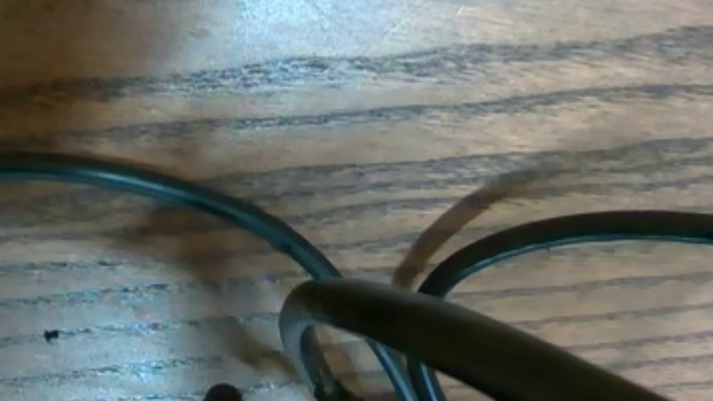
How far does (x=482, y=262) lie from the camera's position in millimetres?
123

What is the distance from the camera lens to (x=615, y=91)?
0.12 meters

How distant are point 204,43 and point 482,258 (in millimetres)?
63

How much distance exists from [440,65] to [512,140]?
0.02 m

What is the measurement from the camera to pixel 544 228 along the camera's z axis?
0.13 meters

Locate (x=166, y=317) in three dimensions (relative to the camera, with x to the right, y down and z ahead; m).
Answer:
(-0.032, 0.020, 0.109)

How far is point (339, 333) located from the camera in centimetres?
12.2

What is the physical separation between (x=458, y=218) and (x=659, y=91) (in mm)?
44

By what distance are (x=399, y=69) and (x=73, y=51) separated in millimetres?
50

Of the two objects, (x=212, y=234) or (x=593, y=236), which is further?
(x=593, y=236)

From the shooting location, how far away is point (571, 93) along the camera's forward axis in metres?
0.12

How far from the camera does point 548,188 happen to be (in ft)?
0.41

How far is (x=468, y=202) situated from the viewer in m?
0.12

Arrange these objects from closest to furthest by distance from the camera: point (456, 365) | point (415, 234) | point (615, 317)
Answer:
point (456, 365), point (415, 234), point (615, 317)

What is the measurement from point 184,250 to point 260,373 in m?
0.03

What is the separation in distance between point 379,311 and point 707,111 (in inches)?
3.38

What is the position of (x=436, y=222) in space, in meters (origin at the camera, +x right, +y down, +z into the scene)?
(0.014, 0.004, 0.119)

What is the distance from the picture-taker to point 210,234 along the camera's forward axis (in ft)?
0.35

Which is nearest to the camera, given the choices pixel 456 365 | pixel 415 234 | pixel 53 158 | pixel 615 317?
pixel 456 365

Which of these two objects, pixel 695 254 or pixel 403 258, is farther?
pixel 695 254

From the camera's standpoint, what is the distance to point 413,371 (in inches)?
4.98

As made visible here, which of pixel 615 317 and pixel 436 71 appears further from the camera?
pixel 615 317

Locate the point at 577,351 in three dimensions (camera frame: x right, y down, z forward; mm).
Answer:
(46, 31, 142)
